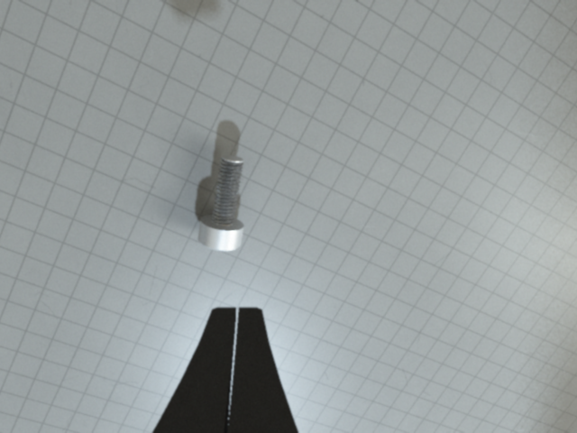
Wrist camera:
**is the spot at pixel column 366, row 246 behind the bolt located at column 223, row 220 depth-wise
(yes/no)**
Yes

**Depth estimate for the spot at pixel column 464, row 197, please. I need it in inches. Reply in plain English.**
Estimated at 9.3 in.

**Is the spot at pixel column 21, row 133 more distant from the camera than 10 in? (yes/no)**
No

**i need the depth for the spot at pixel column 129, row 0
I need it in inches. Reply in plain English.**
Approximately 7.1 in.

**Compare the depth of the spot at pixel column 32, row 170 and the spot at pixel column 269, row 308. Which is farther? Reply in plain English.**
The spot at pixel column 269, row 308 is more distant.

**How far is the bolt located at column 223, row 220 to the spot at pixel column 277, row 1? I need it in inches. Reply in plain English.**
Somewhere around 3.6 in.

